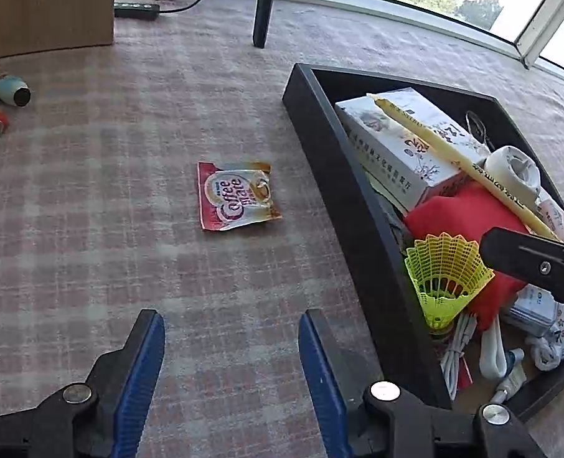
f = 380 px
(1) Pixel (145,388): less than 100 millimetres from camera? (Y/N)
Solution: Y
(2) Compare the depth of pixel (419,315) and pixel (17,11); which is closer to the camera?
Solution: Should be pixel (419,315).
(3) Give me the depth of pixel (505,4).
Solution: Looks like 655 millimetres.
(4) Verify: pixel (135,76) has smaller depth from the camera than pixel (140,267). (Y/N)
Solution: N
